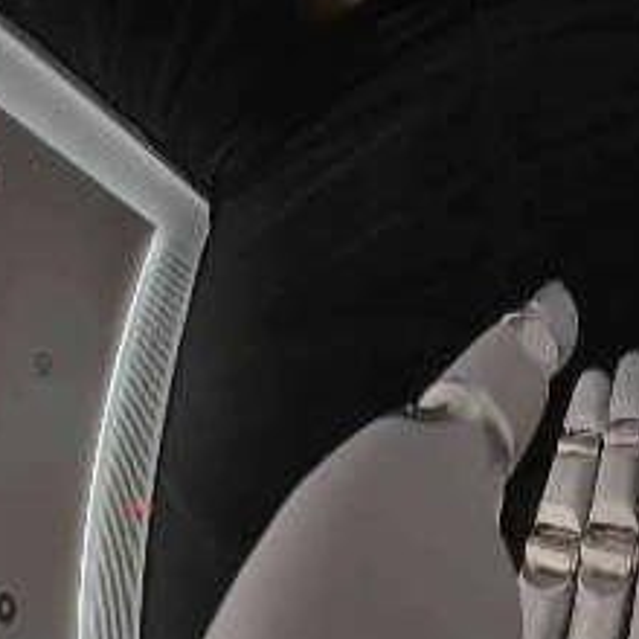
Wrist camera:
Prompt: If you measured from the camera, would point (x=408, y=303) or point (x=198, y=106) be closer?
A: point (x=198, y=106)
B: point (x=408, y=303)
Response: B

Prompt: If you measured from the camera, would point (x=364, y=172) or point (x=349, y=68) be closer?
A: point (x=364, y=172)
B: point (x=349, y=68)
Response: A

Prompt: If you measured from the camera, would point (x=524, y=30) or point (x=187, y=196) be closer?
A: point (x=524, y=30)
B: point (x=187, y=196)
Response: A

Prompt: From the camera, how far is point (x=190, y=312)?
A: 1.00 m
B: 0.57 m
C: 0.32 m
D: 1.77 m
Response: D

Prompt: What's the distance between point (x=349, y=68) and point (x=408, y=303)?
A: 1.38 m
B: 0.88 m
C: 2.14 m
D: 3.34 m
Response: B

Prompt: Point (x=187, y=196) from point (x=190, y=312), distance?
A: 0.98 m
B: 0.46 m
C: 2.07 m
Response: B

